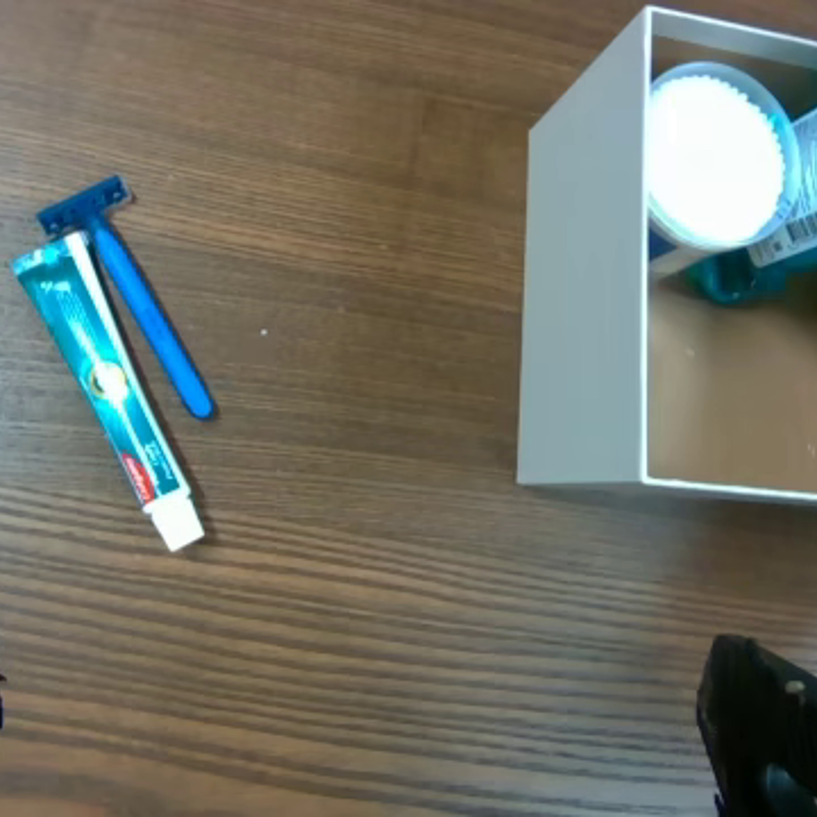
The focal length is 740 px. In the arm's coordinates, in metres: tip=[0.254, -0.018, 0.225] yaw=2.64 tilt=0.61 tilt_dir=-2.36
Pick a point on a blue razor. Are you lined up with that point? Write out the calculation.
Blue razor: pixel (80, 214)
Going straight down, the gripper lands at: (242, 552)
Gap right in the picture ≈ -0.075 m
Gap up in the picture ≈ 0.148 m
Picture right, in the arm's axes = (cos(yaw), sin(yaw)) = (cos(2.64), sin(2.64)) = (-0.877, 0.481)
Picture up, in the arm's axes = (-sin(yaw), cos(yaw)) = (-0.481, -0.877)
Move = gap right × picture right + gap up × picture up = -0.075 × (-0.877, 0.481) + 0.148 × (-0.481, -0.877) = (-0.005, -0.166) m
New position = tip + move = (0.254, -0.018) + (-0.005, -0.166) = (0.249, -0.184) m
Length of the move = √((-0.005)² + (-0.166)²) = 0.166 m
Lined up (within 0.02 m)? 0.166 ≥ 0.02, so no
